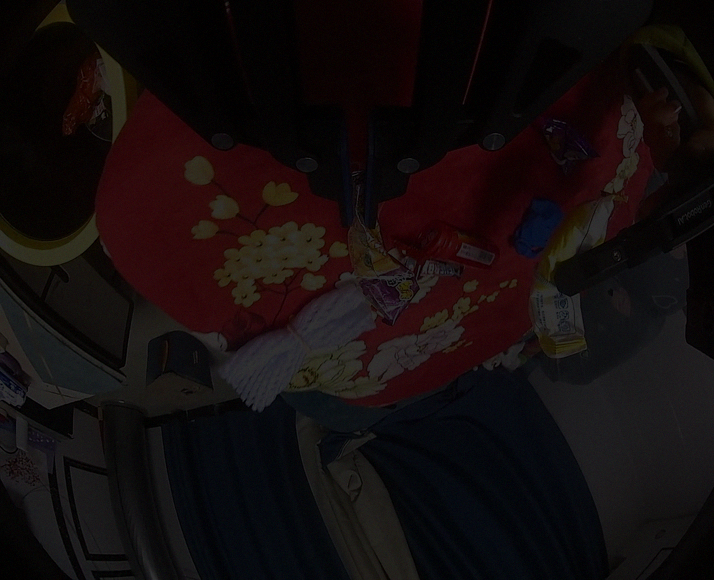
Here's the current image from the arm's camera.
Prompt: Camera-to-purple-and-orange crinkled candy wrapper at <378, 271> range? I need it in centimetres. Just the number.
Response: 13.5

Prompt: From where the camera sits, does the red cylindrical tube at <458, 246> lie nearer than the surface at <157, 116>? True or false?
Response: False.

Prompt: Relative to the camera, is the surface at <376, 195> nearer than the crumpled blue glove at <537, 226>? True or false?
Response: True.

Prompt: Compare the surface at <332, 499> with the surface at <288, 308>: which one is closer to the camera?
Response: surface at <288, 308>

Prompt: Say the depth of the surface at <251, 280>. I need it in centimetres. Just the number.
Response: 19.9

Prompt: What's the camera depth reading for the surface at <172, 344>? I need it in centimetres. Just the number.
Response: 96.2

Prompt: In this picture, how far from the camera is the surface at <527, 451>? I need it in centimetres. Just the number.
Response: 115.9

